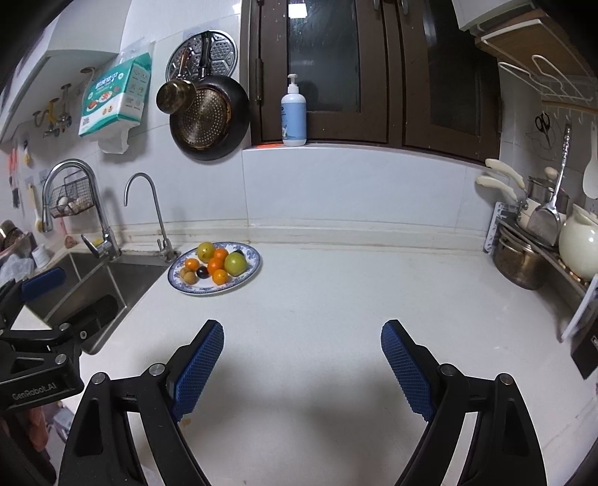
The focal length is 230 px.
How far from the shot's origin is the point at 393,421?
8.12 inches

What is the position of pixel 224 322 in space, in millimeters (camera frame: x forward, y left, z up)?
(360, 131, -110)

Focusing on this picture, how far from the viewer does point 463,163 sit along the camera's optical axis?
470mm

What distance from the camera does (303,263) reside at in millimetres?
521

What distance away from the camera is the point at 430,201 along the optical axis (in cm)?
52.8

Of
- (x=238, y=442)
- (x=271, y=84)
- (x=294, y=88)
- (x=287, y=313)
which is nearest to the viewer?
(x=238, y=442)

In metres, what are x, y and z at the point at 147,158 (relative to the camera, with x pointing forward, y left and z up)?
(0.522, 0.460, 0.290)

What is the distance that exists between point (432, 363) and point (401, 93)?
2.086ft

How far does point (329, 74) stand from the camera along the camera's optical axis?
45.8 cm

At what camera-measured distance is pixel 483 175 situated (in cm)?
45.1

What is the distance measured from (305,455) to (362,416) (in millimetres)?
82

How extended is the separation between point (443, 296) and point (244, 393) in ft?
1.311

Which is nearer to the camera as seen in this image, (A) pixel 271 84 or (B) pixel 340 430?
(B) pixel 340 430

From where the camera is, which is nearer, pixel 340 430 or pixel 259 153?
pixel 340 430

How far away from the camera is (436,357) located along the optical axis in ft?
0.920

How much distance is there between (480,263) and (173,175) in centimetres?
89.6

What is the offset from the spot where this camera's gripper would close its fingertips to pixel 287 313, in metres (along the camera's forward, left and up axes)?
(0.251, 0.026, -0.059)

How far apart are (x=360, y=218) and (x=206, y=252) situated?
1.270 ft

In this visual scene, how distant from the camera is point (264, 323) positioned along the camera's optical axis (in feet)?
1.182

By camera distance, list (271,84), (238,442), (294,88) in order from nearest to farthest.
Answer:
(238,442)
(294,88)
(271,84)

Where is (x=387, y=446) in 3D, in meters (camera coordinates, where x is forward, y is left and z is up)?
(0.179, -0.095, -0.212)

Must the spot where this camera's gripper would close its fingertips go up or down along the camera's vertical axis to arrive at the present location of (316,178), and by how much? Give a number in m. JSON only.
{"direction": "up", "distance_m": 0.226}

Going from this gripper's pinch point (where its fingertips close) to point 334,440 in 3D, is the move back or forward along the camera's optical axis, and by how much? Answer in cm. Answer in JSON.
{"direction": "forward", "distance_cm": 6.4}

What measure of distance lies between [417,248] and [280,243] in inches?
14.72

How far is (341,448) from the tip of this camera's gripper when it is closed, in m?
0.186

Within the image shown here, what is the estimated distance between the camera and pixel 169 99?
35.7 centimetres

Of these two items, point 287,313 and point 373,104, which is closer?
point 287,313
